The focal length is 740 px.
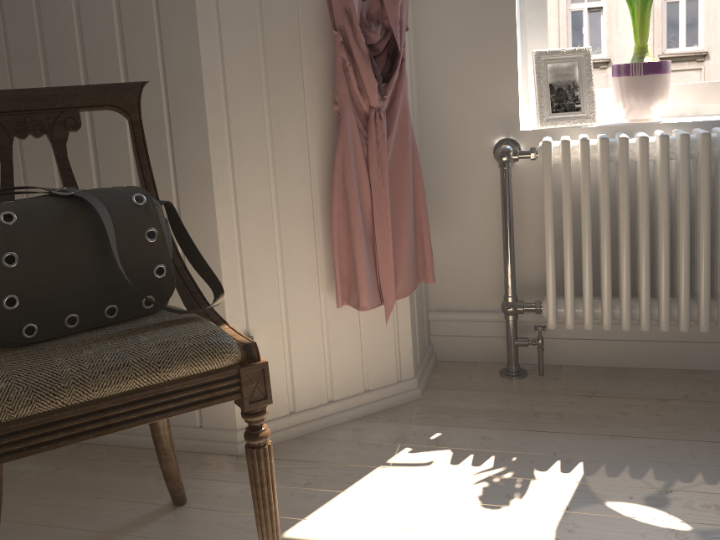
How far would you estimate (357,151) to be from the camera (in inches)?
69.8

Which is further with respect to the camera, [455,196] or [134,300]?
[455,196]

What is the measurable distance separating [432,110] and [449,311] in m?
0.61

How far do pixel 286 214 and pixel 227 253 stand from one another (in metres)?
0.17

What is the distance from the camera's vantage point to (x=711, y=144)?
1835mm

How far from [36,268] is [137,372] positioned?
225 millimetres

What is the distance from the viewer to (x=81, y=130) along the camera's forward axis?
1.72 meters

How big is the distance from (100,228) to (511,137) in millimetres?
1297

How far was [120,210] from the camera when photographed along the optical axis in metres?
1.20

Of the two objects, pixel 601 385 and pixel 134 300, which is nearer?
pixel 134 300

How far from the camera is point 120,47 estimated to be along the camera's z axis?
165cm

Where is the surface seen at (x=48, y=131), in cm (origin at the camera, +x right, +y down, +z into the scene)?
(-61, -27, 141)

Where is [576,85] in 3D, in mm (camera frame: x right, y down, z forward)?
(621, -529, 2099)

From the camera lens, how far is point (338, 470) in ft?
5.61

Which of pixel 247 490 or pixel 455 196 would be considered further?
pixel 455 196

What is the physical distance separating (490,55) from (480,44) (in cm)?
4

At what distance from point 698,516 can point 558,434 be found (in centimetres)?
40

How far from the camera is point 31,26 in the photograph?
1.69 metres

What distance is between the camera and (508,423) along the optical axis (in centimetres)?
188

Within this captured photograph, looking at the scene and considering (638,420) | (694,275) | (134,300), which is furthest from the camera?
(694,275)

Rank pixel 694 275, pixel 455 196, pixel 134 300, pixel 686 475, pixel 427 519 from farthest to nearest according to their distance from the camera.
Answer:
1. pixel 455 196
2. pixel 694 275
3. pixel 686 475
4. pixel 427 519
5. pixel 134 300

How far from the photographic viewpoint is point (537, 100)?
208cm

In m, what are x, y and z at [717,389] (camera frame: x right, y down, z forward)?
(0.94, 0.31, 2.00)
